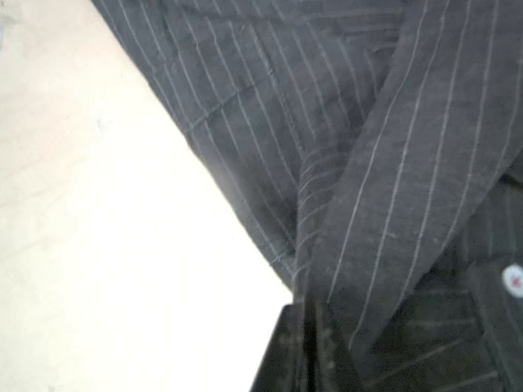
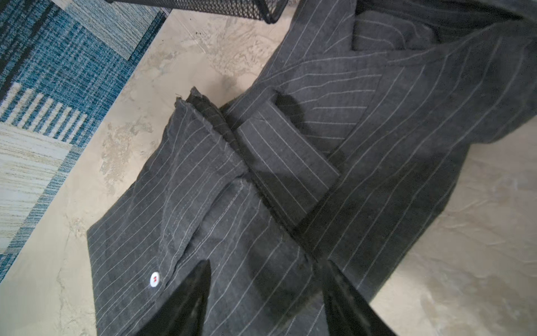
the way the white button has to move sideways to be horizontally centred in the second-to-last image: left.
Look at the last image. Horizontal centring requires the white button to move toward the right.
